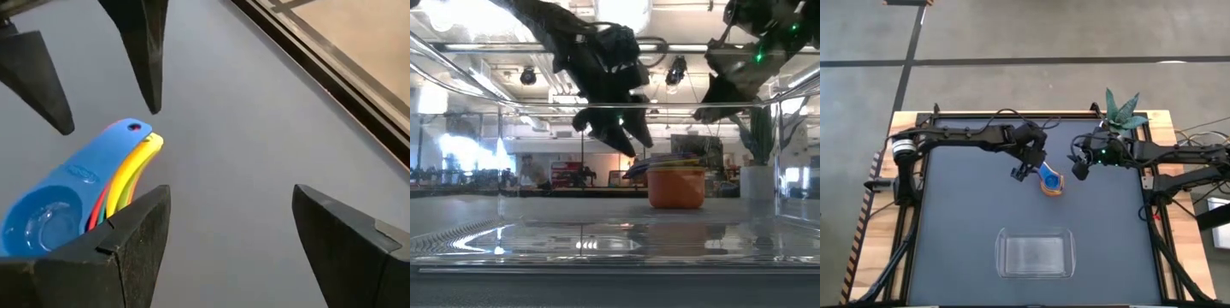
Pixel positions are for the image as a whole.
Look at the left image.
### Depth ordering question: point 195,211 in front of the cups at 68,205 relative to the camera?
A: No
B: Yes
A

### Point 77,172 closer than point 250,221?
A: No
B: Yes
B

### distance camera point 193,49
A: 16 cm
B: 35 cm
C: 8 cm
B

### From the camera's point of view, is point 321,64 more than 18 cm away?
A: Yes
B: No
A

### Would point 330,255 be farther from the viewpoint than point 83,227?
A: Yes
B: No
B

